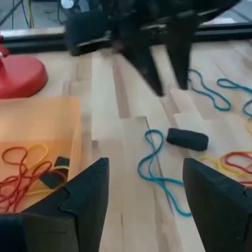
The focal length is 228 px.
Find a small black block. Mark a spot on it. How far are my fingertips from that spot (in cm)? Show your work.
Where the fingertips would meet: pixel (147, 167), depth ≈ 11.0 cm
Small black block: pixel (187, 140), depth ≈ 30.2 cm
Ahead = object depth − fingertip depth = 30.2 − 11.0 = 19.2 cm
Right of the fingertips ≈ 7.1 cm
Down from the fingertips ≈ -0.3 cm
Distance = √(ahead² + right² + down²) = √(19.2² + 7.1² + (-0.3)²) = 20.5 cm
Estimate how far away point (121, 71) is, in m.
0.478
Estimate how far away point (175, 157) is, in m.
0.302
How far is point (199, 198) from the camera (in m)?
0.087
